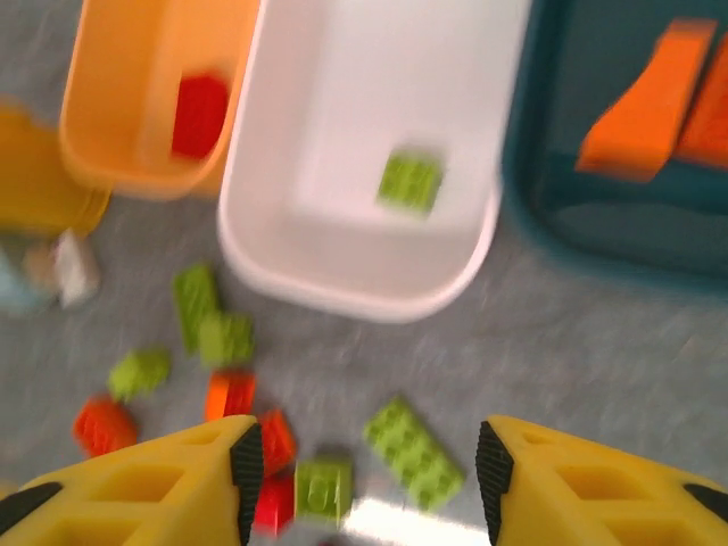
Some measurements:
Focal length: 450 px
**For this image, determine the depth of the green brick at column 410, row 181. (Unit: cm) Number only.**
27.0

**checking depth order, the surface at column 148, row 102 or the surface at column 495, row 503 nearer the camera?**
surface at column 495, row 503

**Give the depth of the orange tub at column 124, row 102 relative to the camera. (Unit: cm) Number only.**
36.7

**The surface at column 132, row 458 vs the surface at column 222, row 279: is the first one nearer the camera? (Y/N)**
Y

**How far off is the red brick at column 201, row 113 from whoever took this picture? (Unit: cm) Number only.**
33.4

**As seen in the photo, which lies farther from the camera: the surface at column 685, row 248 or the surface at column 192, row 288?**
surface at column 192, row 288

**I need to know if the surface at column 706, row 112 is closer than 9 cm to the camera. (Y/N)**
N

